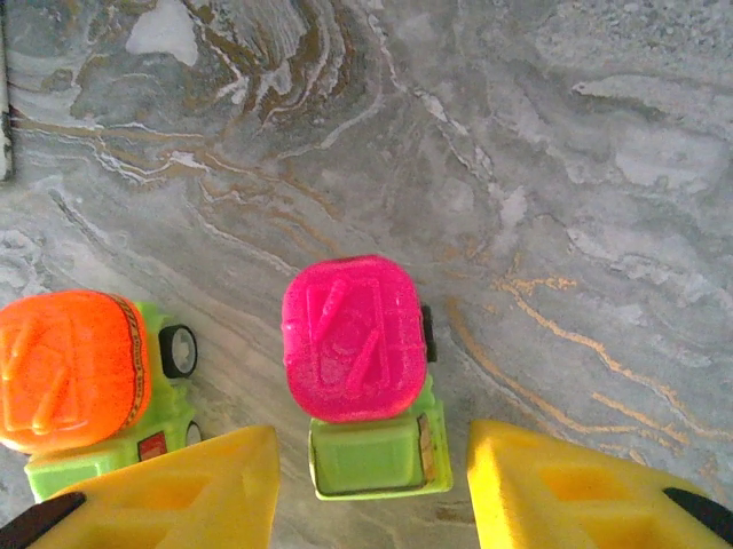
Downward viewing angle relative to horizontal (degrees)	82
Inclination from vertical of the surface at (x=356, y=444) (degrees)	81
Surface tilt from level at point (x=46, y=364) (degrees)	11
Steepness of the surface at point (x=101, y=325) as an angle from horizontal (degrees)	55
